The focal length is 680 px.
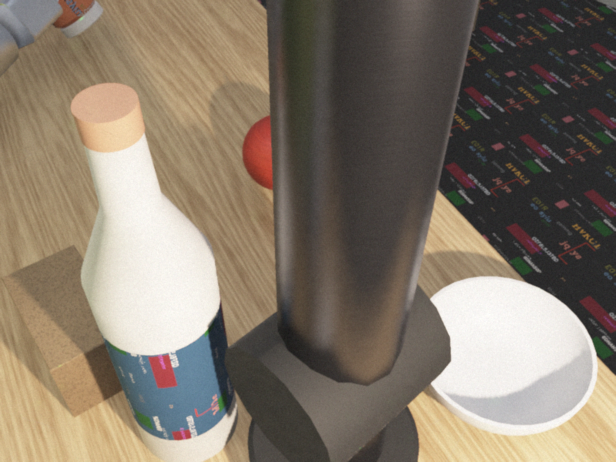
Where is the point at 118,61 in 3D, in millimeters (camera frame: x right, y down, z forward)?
(-239, -214, 861)

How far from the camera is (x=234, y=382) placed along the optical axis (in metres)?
0.42

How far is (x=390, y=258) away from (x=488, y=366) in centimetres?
30.9

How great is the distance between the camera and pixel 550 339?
55.9cm

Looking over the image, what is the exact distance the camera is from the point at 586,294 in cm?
171.3

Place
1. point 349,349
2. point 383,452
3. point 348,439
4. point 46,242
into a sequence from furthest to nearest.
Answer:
point 46,242 > point 383,452 > point 348,439 > point 349,349

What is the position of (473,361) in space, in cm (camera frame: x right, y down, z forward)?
(13.6, 10.7, 56.2)

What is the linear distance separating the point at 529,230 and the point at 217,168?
4.372ft

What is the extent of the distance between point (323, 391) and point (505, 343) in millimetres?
268

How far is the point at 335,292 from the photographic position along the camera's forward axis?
0.30 metres

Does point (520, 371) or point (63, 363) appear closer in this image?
point (63, 363)

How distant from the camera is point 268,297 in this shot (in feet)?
2.00

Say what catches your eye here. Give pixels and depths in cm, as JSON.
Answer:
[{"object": "jar", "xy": [77, 16], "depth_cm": 83.7}, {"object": "bowl", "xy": [512, 356], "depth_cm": 56.5}, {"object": "box", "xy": [65, 328], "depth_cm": 50.5}, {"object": "bottle", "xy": [152, 288], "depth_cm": 36.3}]

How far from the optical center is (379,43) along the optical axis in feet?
0.68

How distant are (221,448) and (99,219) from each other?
0.771 ft

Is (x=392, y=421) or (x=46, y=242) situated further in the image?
(x=46, y=242)

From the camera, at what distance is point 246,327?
58.9 cm

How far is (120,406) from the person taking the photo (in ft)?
1.77
